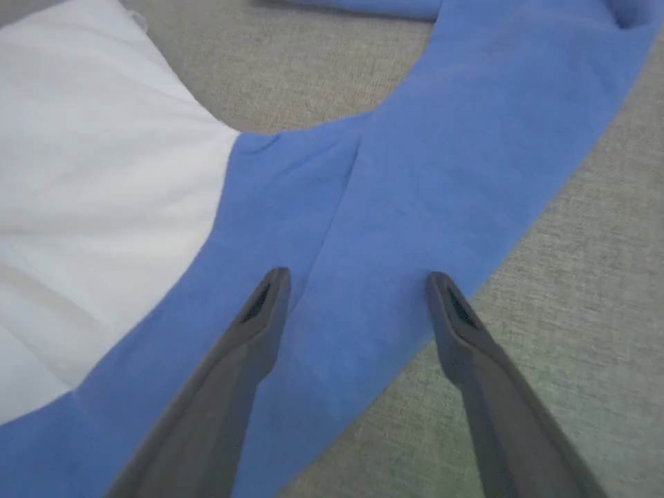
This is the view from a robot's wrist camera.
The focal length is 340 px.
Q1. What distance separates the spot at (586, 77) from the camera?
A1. about 121mm

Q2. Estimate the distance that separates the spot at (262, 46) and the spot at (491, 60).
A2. about 102mm

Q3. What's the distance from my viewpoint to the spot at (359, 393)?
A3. about 106mm

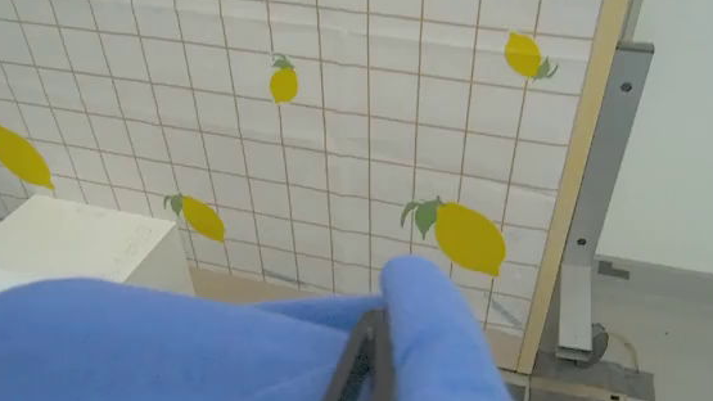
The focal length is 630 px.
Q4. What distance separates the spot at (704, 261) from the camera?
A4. about 836mm

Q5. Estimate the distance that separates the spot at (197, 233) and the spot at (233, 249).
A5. about 52mm

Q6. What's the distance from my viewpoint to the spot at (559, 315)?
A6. about 790mm

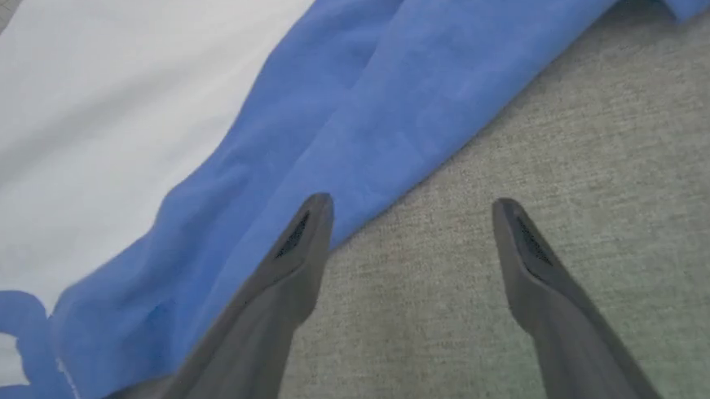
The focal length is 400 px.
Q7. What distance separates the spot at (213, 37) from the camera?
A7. about 195mm

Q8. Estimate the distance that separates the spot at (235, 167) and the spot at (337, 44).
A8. about 61mm

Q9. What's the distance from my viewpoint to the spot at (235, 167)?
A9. about 155mm

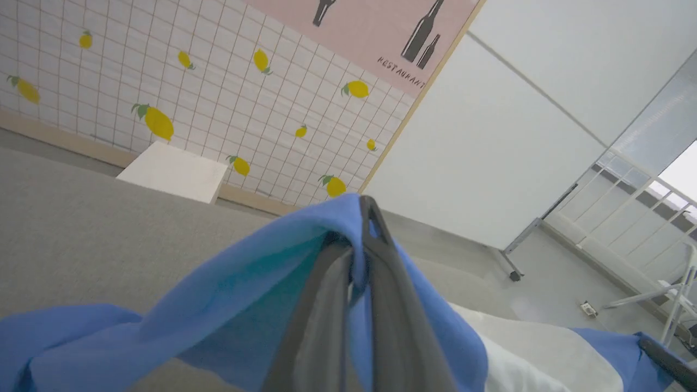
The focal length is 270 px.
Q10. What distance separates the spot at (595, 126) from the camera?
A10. about 1270mm

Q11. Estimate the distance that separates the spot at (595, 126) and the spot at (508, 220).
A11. about 636mm

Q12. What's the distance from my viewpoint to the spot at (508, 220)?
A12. about 1540mm

